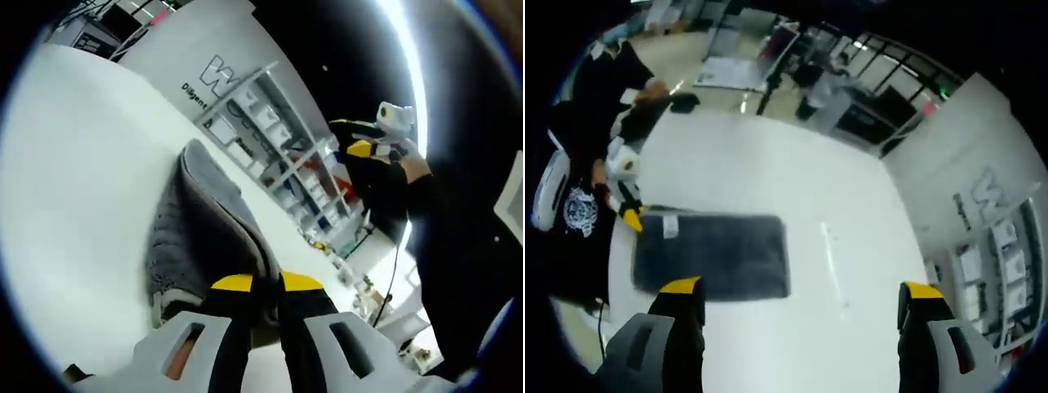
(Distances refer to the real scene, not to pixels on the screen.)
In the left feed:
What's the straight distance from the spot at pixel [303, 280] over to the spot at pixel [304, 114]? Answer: About 362 cm
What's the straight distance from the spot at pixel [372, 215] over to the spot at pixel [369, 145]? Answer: About 598 cm
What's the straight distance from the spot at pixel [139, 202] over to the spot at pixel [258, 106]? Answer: About 250 cm
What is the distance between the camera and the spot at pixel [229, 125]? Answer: About 240 cm
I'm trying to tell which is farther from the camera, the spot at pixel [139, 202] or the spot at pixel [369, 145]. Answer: The spot at pixel [369, 145]
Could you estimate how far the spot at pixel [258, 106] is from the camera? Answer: About 226 cm
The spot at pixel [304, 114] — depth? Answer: About 318 cm
